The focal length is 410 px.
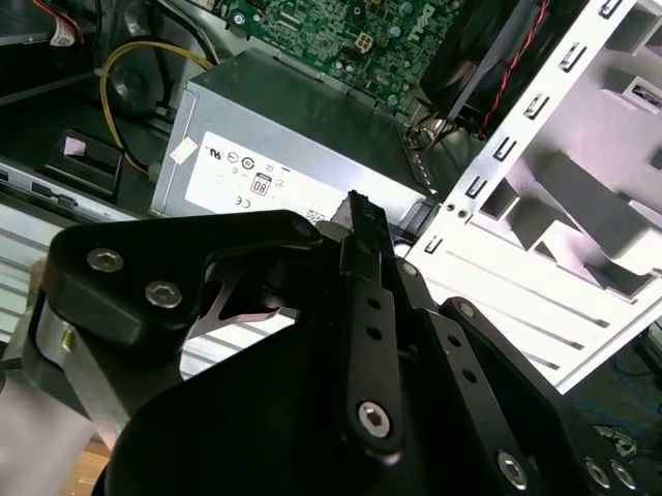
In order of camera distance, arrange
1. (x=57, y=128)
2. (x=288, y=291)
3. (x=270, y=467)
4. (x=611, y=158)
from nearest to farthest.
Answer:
(x=270, y=467), (x=288, y=291), (x=57, y=128), (x=611, y=158)

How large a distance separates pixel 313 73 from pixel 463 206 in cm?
18.4

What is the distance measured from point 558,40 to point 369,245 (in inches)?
4.94

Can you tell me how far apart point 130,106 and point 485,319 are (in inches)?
13.58

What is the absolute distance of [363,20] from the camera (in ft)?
0.980

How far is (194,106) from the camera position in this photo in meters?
0.198

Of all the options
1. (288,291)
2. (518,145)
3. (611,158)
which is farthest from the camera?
(611,158)

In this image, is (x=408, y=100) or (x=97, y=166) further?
(x=408, y=100)

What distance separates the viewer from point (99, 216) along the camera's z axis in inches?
8.76

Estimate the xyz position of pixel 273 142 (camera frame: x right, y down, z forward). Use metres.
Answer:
(-0.028, -0.052, 0.207)

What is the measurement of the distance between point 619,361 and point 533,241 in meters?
1.649

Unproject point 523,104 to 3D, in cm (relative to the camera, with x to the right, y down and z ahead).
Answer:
(8.5, -6.1, 17.7)

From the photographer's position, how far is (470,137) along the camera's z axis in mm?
246

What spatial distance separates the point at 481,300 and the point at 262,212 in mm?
393

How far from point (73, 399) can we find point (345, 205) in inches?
4.03

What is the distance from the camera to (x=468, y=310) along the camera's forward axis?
0.118 meters

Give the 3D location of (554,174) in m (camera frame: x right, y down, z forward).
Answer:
(0.193, -0.061, 0.348)

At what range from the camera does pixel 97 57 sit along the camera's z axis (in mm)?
317

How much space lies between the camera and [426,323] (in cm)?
9.6

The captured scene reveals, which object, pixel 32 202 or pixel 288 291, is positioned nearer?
pixel 288 291

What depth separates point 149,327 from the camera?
6.8cm

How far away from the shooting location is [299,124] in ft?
0.710

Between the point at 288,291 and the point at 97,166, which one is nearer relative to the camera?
the point at 288,291
